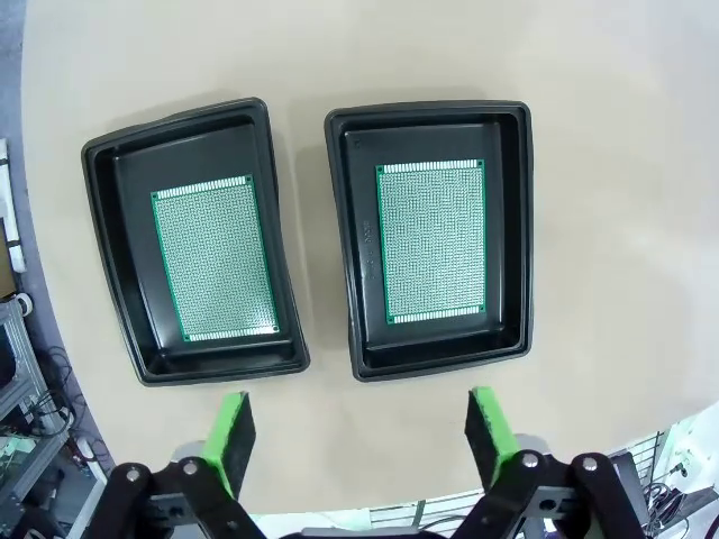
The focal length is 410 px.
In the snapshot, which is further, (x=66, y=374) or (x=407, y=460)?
(x=66, y=374)

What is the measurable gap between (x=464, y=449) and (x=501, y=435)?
288mm

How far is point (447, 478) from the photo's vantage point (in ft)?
1.20

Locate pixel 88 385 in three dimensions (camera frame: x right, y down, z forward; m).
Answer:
(-0.256, 0.104, 0.311)

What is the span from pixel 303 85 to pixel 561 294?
263 mm

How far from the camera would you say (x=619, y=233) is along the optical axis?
30.3 centimetres

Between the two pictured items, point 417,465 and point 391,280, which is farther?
point 417,465

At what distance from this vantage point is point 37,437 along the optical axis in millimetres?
1125

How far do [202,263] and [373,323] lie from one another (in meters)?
0.14

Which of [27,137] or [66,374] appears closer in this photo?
[27,137]

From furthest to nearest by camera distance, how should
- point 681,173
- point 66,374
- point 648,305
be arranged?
point 66,374
point 648,305
point 681,173

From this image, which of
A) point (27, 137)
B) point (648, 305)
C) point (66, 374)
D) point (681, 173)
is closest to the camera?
point (27, 137)

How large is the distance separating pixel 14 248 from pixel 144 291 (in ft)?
4.22

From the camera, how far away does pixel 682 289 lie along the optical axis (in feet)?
1.07

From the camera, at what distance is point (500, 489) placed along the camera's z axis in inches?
3.28

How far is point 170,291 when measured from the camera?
0.947 feet

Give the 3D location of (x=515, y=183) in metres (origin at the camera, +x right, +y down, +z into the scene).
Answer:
(0.109, -0.064, 0.265)

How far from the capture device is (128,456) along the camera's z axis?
13.31 inches

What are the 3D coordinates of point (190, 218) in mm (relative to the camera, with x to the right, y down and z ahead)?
(-122, -41, 273)

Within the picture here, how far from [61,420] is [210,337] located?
144.1cm

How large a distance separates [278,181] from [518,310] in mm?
201

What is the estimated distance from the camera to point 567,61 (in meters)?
0.26

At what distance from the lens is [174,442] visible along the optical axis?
334mm
